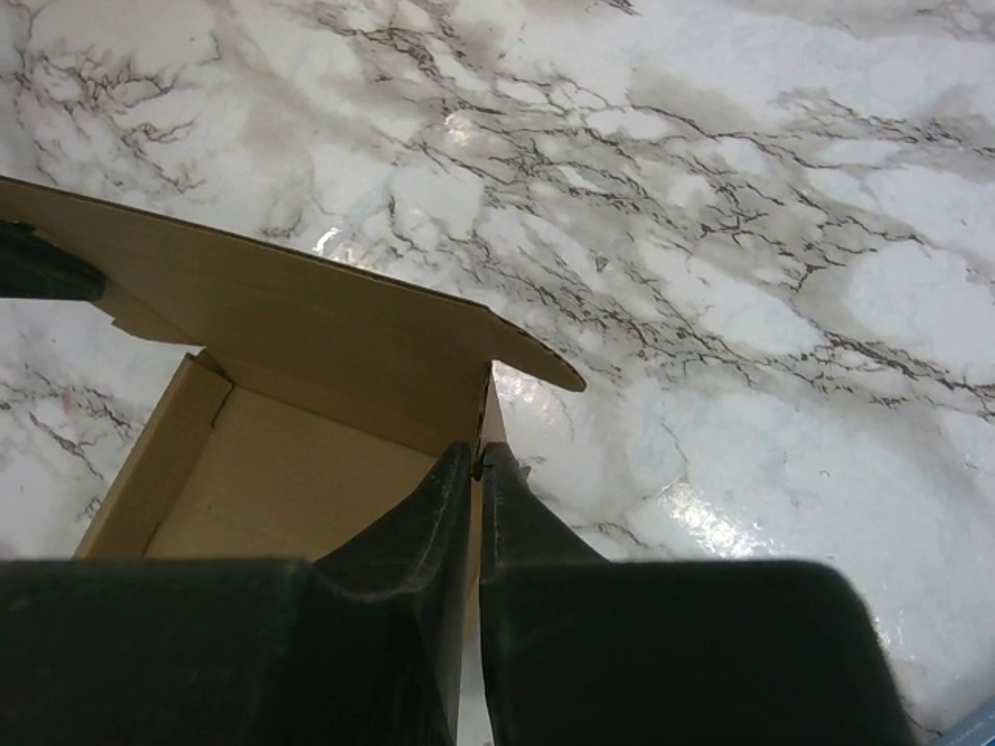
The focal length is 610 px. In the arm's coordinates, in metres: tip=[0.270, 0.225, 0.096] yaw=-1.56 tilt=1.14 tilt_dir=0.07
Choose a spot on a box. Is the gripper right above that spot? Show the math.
Box: pixel (336, 376)
Spot straight below the gripper: (514, 486)
Offset right in the picture ≈ -0.050 m
Offset up in the picture ≈ 0.030 m
Picture right, in the arm's axes = (cos(yaw), sin(yaw)) = (cos(-1.56), sin(-1.56)) = (0.011, -1.000)
Picture up, in the arm's axes = (-sin(yaw), cos(yaw)) = (1.000, 0.011)
Move = offset right * picture right + offset up * picture up = -0.050 * (0.011, -1.000) + 0.030 * (1.000, 0.011) = (0.029, 0.050) m
New position = tip + move = (0.270, 0.225) + (0.029, 0.050) = (0.299, 0.275) m
Length of the move = sqrt(0.029^2 + 0.050^2) = 0.058 m
Lined up (within 0.02 m)? 0.058 >= 0.02, so no
